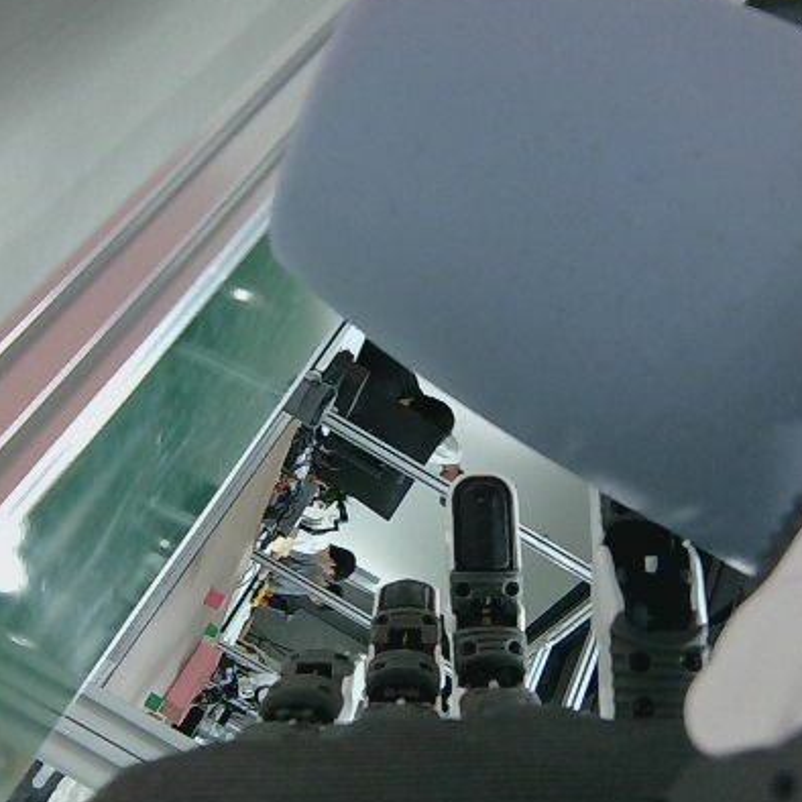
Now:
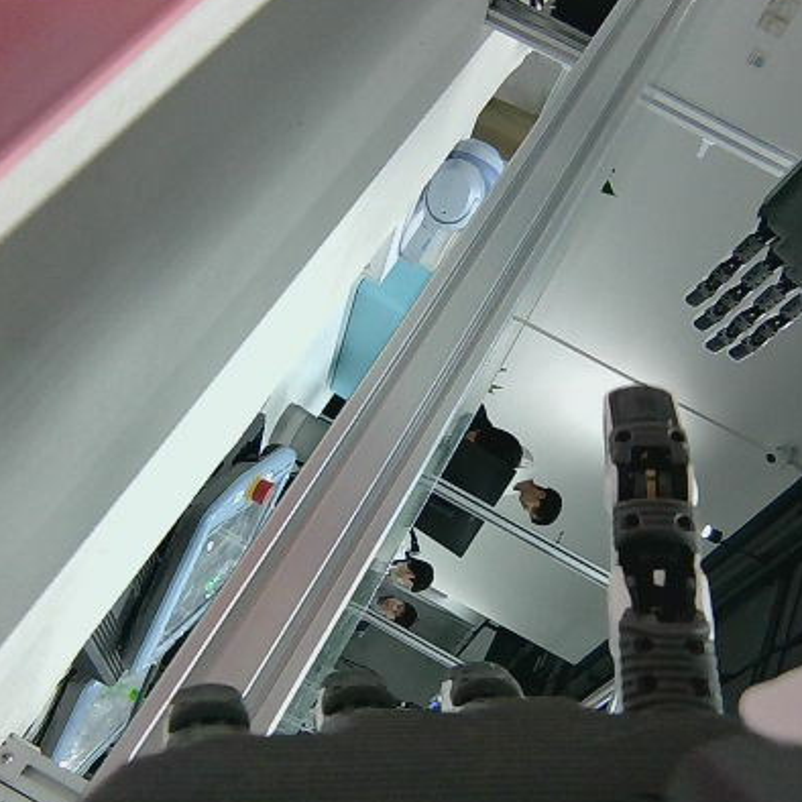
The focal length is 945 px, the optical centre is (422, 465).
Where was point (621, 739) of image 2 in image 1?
on the gripper
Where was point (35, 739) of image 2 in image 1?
out of view
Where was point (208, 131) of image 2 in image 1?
out of view
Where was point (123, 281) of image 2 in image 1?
[18, 45]
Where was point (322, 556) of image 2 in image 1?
[197, 225]
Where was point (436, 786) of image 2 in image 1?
on the gripper
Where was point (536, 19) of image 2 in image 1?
out of view
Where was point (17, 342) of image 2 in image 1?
out of view
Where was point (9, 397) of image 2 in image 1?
out of view
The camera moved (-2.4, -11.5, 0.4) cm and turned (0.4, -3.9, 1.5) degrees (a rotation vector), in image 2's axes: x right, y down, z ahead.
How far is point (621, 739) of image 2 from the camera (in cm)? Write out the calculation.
Same point in image 1: it moves with the camera, so can't triangulate
Estimated depth ≈ 9.0 cm
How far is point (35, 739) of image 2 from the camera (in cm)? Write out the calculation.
Same point in image 1: out of view, so can't triangulate
Estimated depth ≈ 89.5 cm
